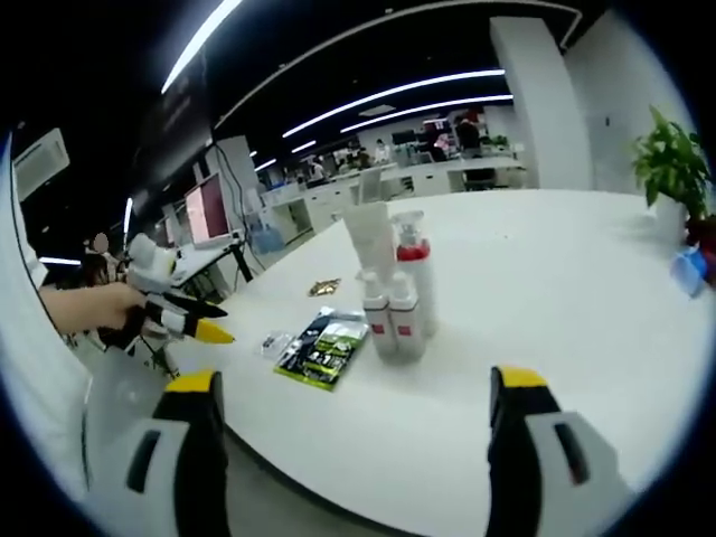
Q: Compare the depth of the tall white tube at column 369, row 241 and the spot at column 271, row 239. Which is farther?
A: The spot at column 271, row 239 is deeper.
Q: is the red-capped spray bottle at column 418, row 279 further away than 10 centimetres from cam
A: Yep.
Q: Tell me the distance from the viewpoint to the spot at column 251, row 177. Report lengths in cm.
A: About 441.6 centimetres.
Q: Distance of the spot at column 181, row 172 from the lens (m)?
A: 0.570 metres.
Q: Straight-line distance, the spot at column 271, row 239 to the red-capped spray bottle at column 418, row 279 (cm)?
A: Roughly 369.0 centimetres.
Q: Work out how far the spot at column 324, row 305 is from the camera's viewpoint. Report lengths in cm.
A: Estimated at 45.1 centimetres.
